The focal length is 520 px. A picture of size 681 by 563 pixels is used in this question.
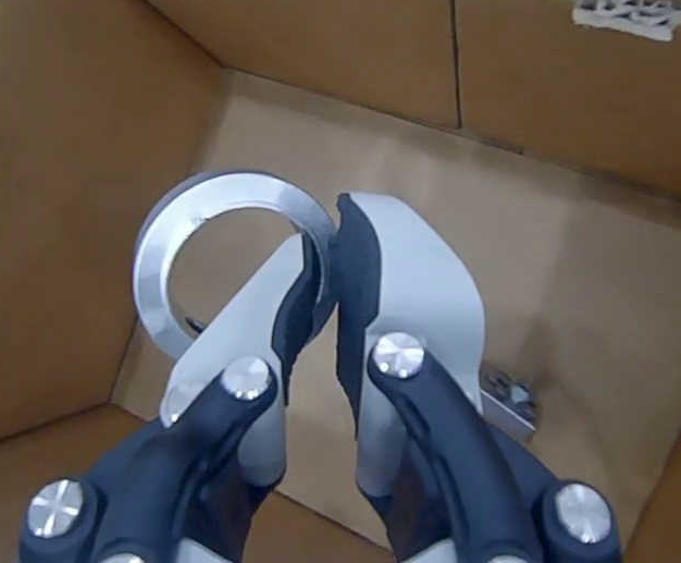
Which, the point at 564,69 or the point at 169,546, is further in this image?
the point at 564,69

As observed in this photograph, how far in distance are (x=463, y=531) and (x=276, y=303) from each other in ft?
0.187

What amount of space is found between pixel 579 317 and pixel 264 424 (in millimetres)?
210

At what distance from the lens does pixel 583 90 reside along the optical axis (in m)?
0.158

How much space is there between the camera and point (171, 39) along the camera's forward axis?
0.242 m

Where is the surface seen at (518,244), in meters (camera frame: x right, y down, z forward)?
(0.087, -0.017, 0.260)

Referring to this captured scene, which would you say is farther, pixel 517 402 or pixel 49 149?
pixel 517 402

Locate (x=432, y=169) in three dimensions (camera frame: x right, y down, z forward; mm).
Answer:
(46, -58, 269)

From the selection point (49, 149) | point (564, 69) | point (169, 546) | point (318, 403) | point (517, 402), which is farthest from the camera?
point (318, 403)

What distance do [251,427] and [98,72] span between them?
0.189m

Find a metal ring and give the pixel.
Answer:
[155,277]

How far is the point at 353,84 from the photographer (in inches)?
9.73

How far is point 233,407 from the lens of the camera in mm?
84

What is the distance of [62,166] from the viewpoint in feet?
0.699

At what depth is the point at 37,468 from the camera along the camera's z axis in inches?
9.44

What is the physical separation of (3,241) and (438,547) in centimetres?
20.6

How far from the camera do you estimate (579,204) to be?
0.252m

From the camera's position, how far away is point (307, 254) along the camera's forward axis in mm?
122
